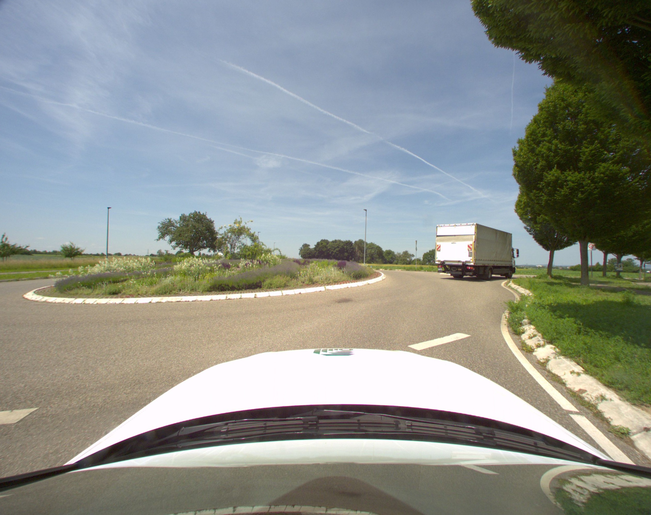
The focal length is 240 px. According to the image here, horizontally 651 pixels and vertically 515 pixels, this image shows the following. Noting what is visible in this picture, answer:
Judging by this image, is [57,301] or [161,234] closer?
[57,301]

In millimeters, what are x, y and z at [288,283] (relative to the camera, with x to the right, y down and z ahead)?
(-1910, 1262, 11251)

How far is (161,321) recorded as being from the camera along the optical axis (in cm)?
601

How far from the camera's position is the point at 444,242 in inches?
635

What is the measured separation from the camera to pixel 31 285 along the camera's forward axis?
1526 cm

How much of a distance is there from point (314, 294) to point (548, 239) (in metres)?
17.2

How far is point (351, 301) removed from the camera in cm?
830

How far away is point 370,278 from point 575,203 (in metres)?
9.08

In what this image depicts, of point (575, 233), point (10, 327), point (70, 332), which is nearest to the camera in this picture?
point (70, 332)

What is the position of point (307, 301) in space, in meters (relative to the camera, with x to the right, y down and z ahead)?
(-0.77, 1.52, 8.38)

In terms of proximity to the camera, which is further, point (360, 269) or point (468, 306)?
point (360, 269)

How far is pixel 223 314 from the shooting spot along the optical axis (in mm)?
6587

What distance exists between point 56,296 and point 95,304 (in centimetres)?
324

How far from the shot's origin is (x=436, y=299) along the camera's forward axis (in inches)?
337

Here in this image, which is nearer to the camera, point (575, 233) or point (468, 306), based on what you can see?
point (468, 306)

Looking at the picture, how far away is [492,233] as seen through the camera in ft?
54.7

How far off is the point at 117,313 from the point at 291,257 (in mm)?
16673

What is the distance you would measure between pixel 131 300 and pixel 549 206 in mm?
16555

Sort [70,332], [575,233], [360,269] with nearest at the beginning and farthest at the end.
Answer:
[70,332]
[575,233]
[360,269]

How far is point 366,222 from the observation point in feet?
111

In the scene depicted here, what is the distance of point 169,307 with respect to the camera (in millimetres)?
7590

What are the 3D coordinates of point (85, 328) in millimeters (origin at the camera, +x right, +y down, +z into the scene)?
(-5453, 1599, 5429)

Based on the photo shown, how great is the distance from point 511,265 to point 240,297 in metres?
21.2
